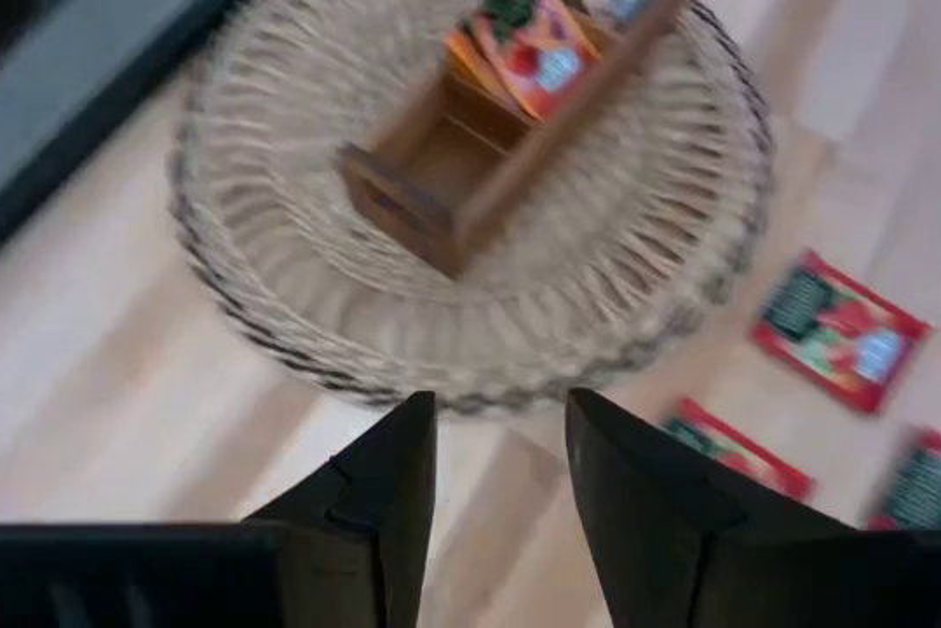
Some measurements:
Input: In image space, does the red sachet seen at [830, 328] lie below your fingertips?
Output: no
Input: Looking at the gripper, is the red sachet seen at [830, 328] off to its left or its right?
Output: right
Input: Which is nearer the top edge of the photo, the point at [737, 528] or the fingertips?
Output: the fingertips
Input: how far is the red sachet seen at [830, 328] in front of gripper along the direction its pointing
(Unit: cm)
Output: about 18.9 centimeters
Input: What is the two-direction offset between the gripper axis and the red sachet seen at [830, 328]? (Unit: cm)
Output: 19.5 centimeters right, 5.4 centimeters down
